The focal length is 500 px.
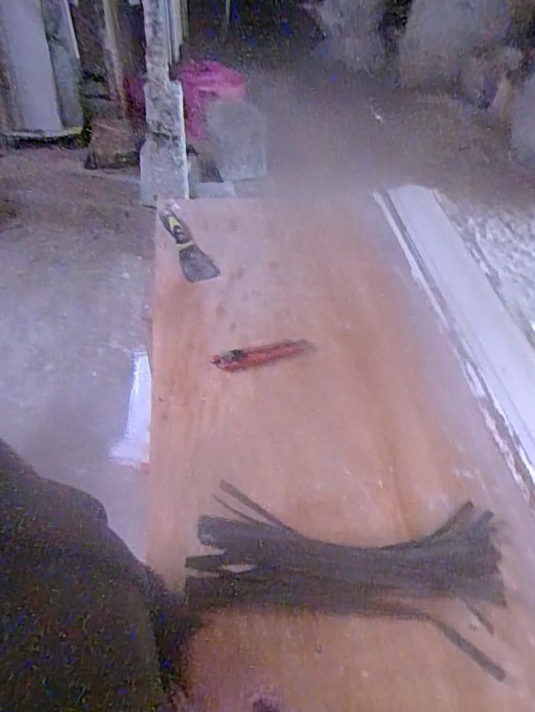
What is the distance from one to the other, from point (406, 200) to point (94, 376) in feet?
4.08

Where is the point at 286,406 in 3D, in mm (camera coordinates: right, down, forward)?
(27, 69, 689)

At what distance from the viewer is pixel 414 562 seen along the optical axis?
534 millimetres

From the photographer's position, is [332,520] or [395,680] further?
[332,520]

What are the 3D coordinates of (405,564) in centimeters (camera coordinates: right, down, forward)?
(14.7, 22.3, 53.1)

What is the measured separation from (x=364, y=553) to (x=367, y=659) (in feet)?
0.32

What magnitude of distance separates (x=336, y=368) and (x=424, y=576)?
31.0 centimetres

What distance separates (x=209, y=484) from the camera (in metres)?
0.60

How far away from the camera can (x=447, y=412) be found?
2.284 feet

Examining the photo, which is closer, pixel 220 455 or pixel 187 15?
pixel 220 455

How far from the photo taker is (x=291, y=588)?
1.691 ft

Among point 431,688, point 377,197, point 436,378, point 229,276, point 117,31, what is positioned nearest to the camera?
point 431,688

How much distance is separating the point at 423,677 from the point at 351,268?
2.031 feet

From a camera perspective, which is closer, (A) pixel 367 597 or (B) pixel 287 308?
(A) pixel 367 597

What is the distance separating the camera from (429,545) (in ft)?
1.82

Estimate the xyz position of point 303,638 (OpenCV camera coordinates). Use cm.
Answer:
(3.5, 27.7, 48.7)

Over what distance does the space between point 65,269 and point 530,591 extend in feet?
6.81

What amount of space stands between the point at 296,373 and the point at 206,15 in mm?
2364

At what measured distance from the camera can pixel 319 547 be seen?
548 mm

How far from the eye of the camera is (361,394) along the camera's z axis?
0.71 m

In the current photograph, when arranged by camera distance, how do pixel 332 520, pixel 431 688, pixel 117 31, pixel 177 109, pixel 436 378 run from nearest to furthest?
pixel 431 688
pixel 332 520
pixel 436 378
pixel 177 109
pixel 117 31

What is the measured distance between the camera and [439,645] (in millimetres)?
491

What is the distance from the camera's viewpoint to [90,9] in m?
2.34
